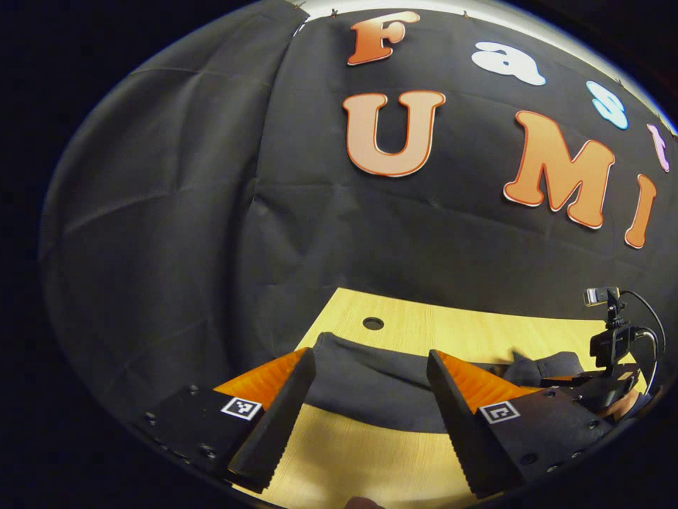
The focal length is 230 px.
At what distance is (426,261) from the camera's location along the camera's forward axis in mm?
562

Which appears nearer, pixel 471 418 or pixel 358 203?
pixel 471 418

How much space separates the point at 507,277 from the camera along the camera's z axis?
1.535 ft

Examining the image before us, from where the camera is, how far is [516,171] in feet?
1.196

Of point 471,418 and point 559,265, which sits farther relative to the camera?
point 559,265

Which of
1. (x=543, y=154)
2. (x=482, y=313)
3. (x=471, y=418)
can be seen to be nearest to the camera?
(x=471, y=418)

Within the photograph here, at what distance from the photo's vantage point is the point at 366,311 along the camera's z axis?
627mm

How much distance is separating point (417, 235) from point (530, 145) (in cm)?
39.7

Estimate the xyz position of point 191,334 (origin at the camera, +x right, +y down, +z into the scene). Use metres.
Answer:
(-0.456, 0.258, 0.533)

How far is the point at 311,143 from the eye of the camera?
55.4 centimetres

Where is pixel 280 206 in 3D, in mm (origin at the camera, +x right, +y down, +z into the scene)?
(-177, -158, 641)

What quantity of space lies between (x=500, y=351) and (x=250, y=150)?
3.154 feet

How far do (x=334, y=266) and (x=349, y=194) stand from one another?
24.2 cm

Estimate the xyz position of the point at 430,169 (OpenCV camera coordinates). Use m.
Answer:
(0.207, -0.231, 0.466)

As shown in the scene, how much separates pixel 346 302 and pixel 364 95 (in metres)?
0.673

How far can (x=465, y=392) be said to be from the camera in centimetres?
7.3

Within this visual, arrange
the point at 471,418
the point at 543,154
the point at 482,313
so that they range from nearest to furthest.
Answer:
the point at 471,418
the point at 543,154
the point at 482,313

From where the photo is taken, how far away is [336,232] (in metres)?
0.630

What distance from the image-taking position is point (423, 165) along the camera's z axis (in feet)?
1.541

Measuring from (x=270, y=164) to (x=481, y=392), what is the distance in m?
0.705

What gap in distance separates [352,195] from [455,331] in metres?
0.508

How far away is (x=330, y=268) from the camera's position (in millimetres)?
679

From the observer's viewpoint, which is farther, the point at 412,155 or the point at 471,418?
the point at 412,155
